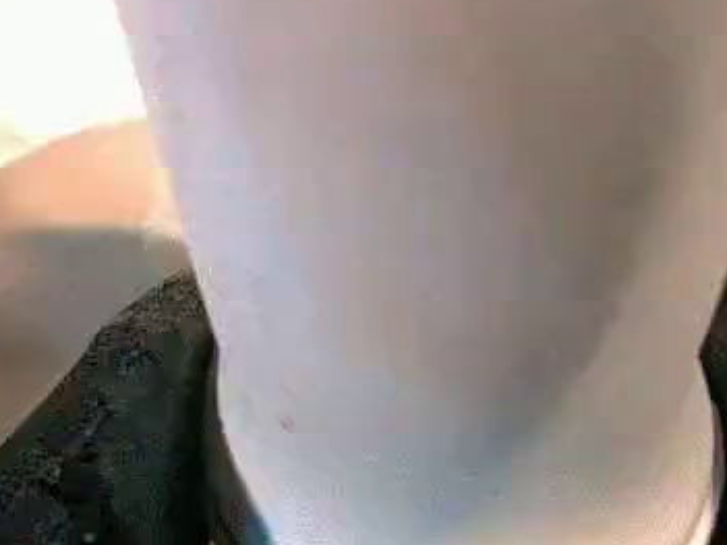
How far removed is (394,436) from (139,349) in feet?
0.10

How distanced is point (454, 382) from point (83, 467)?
3.3 cm

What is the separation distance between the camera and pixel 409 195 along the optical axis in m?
0.05

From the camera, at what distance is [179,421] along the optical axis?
0.259 ft

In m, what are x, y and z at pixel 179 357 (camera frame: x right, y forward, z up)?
(-0.019, 0.083, -0.009)

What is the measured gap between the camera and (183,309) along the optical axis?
8.8 centimetres

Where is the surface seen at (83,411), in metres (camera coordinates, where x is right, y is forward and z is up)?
(-0.025, 0.075, -0.013)

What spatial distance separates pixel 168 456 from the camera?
0.08 meters

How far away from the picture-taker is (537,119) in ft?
0.14

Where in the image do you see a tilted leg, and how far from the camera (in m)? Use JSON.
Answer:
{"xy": [462, 154], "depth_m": 0.046}

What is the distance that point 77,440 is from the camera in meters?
0.07

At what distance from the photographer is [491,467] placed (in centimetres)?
6.5

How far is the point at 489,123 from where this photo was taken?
0.04 m
